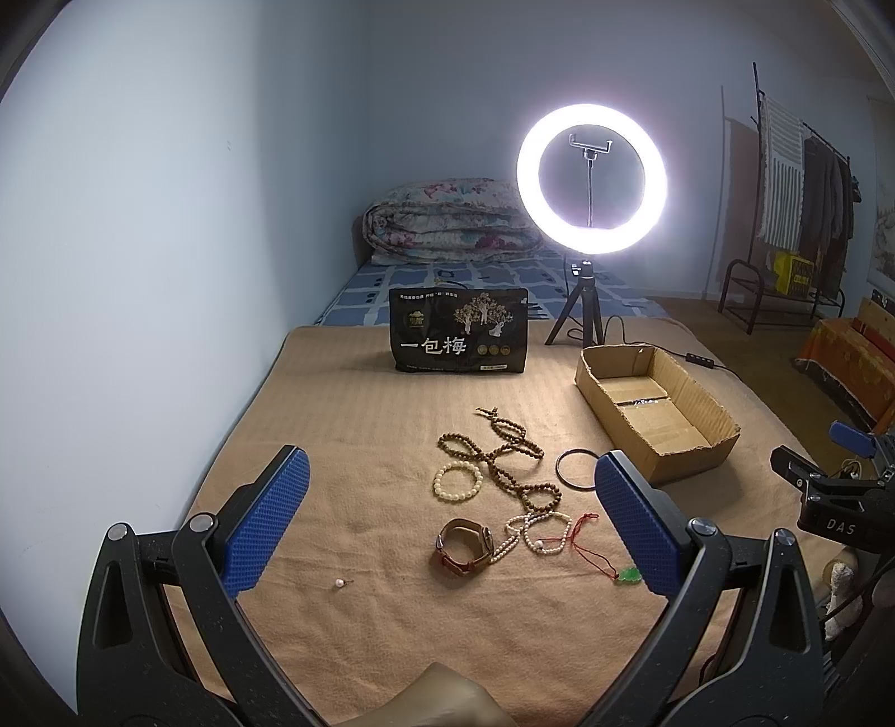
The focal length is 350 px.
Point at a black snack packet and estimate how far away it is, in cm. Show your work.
Position in the image: (439, 329)
Edges: (389, 329), (527, 330)
Span in the image = √((527 − 389)² + (330 − 329)²) = 138 px
Real span ≈ 23.5 cm
Distance = focal length × real span / span in the image = 350 × 23.5 / 138 = 59.6 cm
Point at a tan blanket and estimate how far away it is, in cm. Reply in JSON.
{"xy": [545, 632], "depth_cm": 22.5}
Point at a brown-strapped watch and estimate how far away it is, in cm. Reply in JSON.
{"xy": [486, 541], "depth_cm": 30.6}
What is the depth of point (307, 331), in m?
0.726
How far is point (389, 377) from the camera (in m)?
0.596
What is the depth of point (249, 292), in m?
0.547
